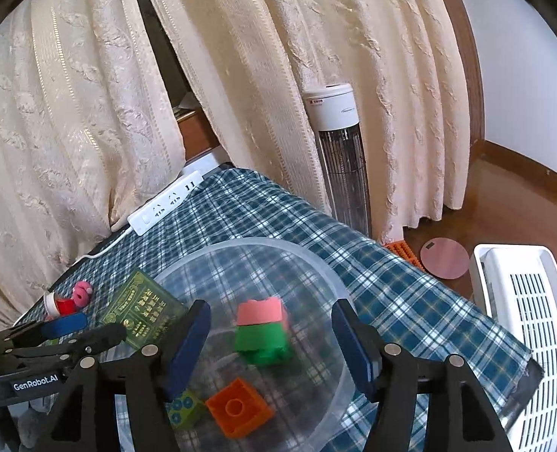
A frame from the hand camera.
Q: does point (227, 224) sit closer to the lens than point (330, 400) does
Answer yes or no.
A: No
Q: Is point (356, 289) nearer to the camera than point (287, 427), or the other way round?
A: Point (287, 427) sits closer.
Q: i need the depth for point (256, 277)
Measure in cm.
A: Maybe 23.1 cm.
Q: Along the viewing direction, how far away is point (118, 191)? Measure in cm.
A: 46.1 cm or so.
